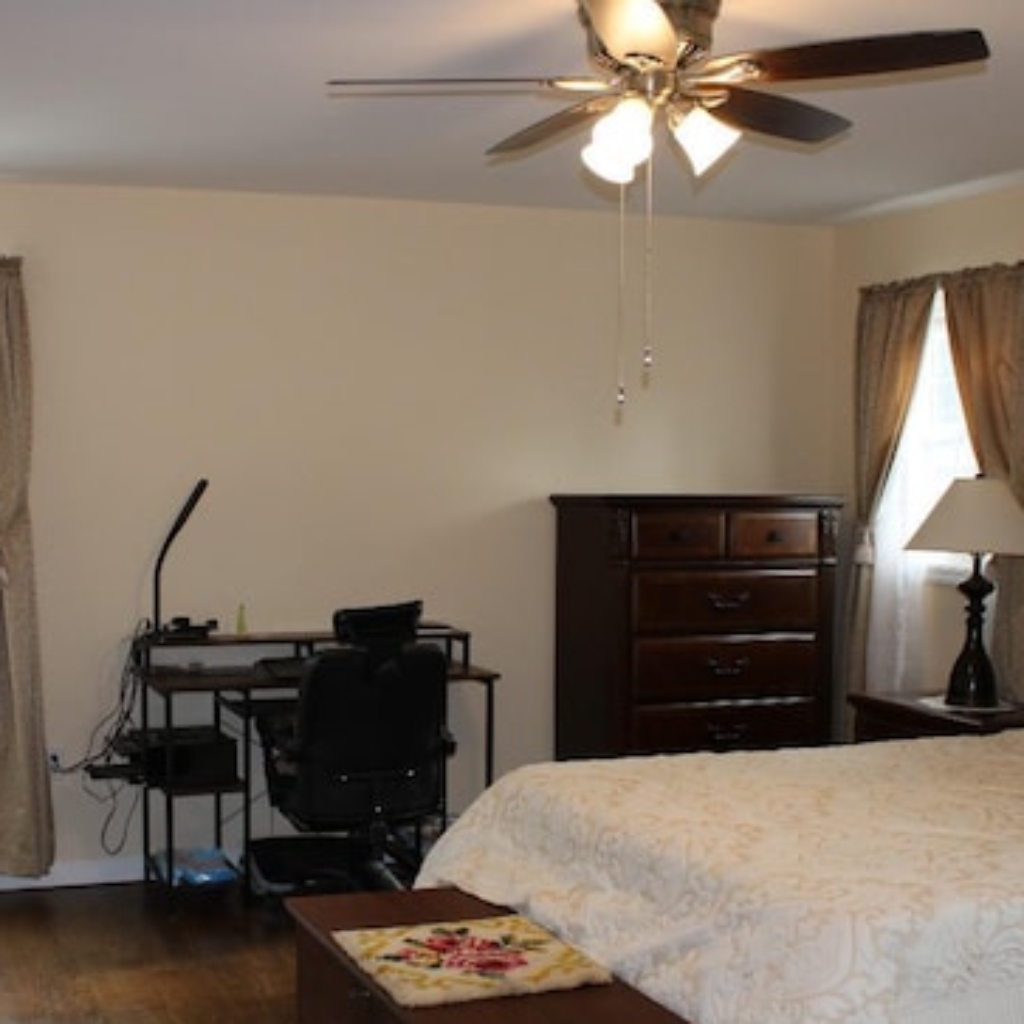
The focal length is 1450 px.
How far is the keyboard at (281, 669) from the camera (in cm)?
510.9
